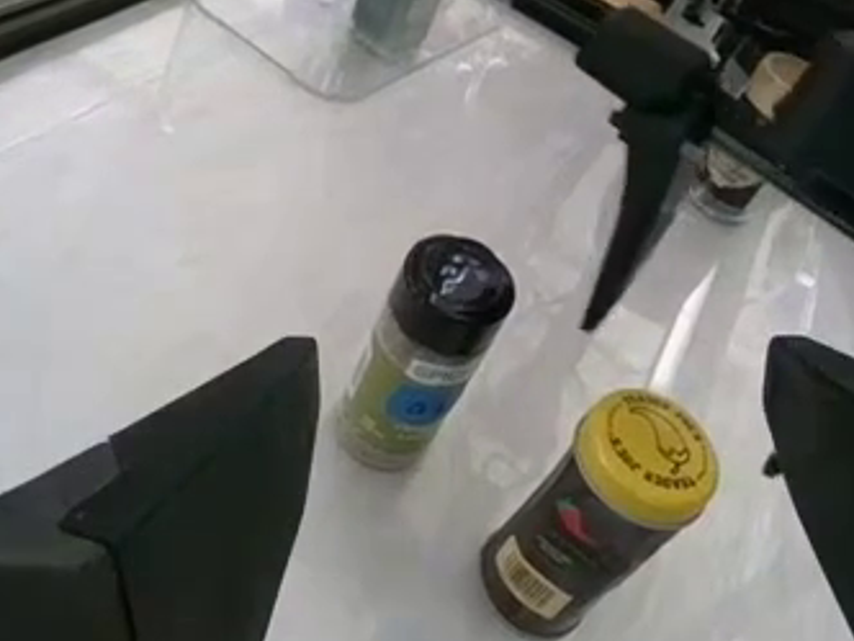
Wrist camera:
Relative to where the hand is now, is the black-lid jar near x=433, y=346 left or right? left
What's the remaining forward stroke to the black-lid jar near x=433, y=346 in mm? 178
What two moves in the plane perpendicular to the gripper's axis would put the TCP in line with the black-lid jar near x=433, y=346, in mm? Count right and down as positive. -24, 92
